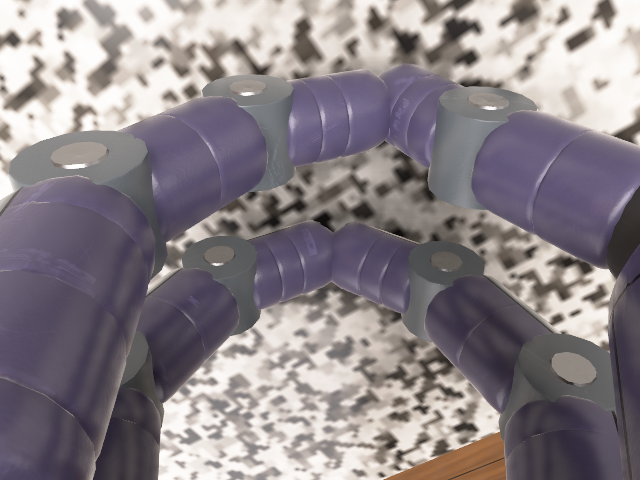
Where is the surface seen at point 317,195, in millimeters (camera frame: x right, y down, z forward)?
(-1, -13, 161)

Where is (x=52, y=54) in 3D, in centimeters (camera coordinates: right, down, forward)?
(-6.8, -4.7, 14.3)

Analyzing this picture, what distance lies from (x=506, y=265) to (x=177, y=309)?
0.10 m

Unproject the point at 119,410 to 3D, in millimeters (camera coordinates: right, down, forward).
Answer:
(-37, 31, 102)

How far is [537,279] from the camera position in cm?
17.4

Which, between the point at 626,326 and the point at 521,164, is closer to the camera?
the point at 626,326

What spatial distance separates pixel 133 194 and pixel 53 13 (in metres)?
0.08

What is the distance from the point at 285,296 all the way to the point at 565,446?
3.03 inches

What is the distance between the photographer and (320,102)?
4.67 inches

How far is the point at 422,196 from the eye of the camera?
161 millimetres

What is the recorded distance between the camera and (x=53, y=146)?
9.1cm

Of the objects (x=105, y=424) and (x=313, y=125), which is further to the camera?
(x=313, y=125)

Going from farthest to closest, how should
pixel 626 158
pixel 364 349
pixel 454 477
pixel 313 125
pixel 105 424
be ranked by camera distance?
pixel 454 477 > pixel 364 349 > pixel 313 125 > pixel 626 158 > pixel 105 424

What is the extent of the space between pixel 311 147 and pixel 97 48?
65 millimetres

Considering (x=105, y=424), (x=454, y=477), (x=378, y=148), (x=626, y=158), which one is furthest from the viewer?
(x=454, y=477)

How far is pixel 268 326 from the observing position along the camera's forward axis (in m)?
0.19

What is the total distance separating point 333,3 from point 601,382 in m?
0.10

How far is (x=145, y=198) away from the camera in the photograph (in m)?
0.09

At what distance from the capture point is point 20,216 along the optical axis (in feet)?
0.24

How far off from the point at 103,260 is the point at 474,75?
10.8cm

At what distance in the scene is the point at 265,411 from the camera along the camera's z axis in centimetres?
20.7

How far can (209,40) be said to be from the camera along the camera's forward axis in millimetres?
140

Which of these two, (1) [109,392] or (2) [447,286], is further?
(2) [447,286]
